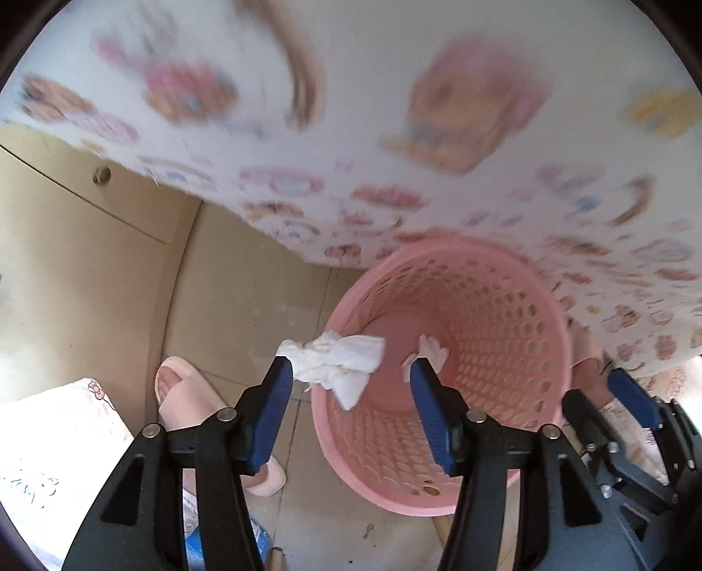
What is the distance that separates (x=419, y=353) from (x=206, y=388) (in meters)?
0.34

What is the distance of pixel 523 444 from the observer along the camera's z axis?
6.3 centimetres

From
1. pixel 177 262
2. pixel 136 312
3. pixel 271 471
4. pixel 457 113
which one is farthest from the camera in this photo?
pixel 177 262

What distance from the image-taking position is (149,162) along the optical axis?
0.08m

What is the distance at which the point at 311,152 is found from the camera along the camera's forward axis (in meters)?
0.07

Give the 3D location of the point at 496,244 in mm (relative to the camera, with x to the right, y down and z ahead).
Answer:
(117, -38, 189)

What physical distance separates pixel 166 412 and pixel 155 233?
26.5 centimetres

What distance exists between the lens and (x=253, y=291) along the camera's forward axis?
0.40 metres

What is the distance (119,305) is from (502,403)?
1.613 feet

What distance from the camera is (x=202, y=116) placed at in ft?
0.16

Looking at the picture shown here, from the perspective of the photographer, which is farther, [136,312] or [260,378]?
[260,378]

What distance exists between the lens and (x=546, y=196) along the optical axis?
0.204 ft

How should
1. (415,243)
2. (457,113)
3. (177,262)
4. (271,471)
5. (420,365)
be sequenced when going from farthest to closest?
(177,262)
(271,471)
(415,243)
(420,365)
(457,113)

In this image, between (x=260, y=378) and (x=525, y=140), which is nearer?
(x=525, y=140)

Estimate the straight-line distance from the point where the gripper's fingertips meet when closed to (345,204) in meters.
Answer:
0.08

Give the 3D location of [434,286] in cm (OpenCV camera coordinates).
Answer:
(9.9, -0.8, 30.4)

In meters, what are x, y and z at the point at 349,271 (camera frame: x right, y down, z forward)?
(0.000, -0.034, 0.412)

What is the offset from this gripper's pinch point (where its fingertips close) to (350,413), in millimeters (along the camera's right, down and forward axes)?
(2, 96, 143)

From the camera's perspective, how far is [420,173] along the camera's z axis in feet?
0.24

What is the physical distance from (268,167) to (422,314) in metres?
0.36

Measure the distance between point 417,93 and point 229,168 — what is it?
7.7cm

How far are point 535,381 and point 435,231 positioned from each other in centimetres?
20.4

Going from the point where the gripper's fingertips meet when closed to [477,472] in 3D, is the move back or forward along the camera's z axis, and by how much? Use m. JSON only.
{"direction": "back", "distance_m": 0.078}

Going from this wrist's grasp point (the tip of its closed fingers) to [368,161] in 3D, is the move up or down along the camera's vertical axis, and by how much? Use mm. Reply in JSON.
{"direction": "up", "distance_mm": 73}

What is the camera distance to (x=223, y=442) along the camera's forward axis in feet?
0.20

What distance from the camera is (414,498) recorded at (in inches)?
7.21

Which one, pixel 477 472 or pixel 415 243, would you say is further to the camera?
pixel 415 243
